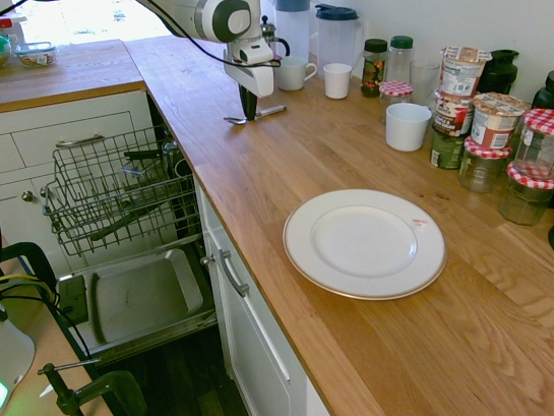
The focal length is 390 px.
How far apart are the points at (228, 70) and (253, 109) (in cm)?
12.7
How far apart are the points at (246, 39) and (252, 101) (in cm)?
15.8
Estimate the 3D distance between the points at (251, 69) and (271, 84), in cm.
5.9
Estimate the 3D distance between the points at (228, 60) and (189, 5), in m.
0.22
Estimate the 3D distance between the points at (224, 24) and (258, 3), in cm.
12.8
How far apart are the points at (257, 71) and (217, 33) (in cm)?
12.8
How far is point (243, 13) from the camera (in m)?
0.80
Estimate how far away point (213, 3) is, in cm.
76.8
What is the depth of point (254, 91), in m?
0.91
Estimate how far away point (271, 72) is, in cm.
89.2
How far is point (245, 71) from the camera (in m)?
0.93
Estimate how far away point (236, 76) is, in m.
0.98
